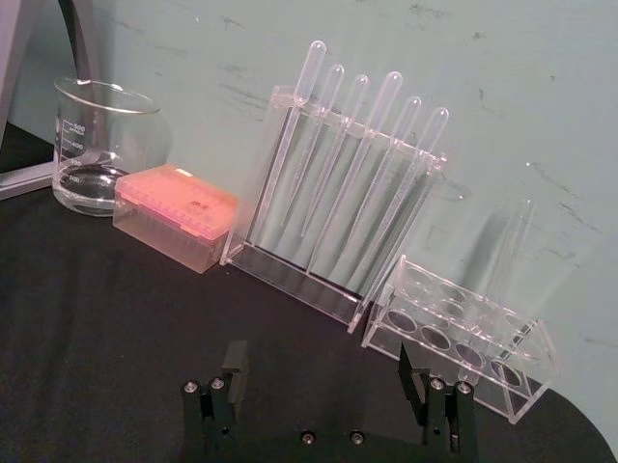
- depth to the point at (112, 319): 288 millimeters
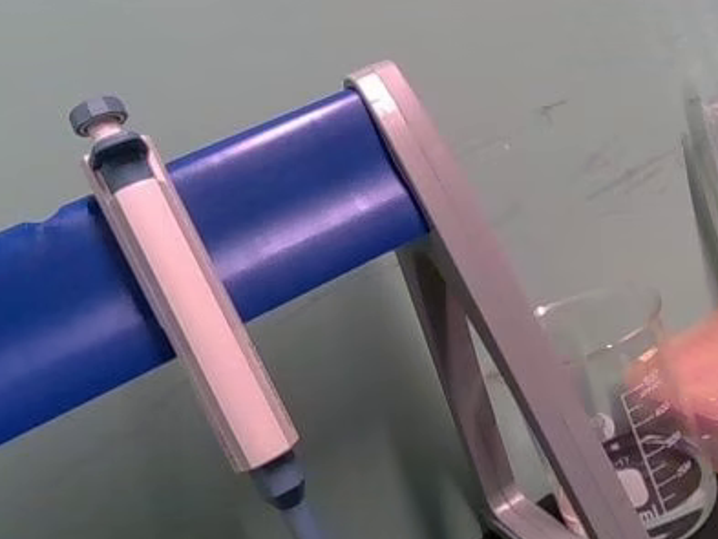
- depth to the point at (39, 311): 263 millimeters
